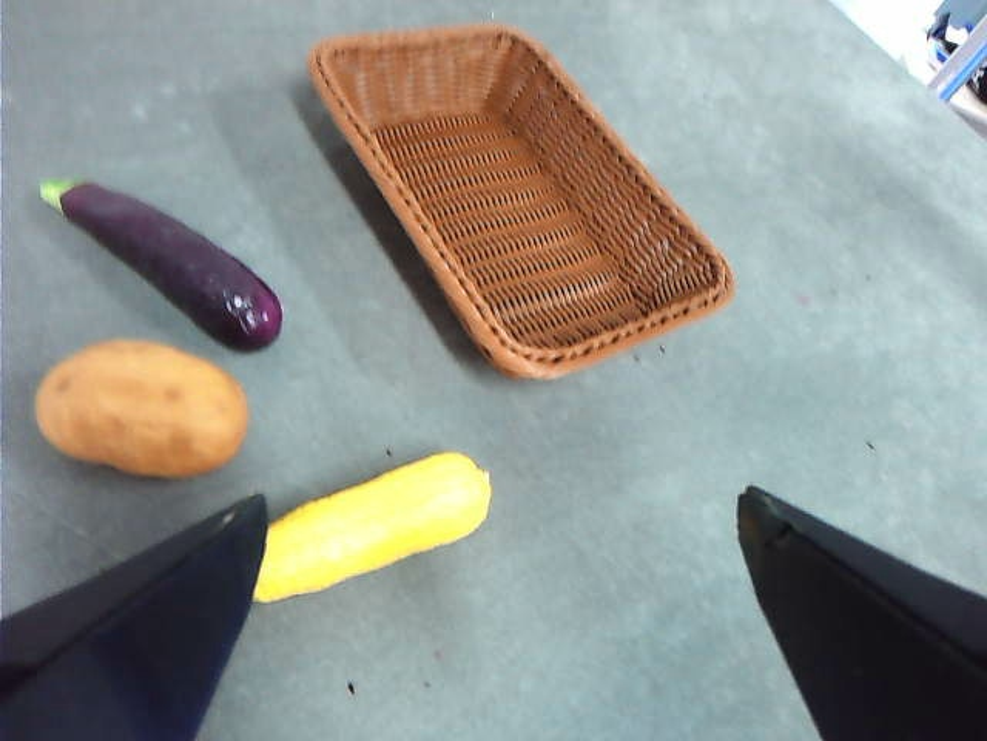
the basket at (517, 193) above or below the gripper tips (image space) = above
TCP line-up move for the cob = left: 63 mm / down: 114 mm
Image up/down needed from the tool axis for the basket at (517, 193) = up
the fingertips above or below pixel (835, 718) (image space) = above
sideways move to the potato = left: 164 mm
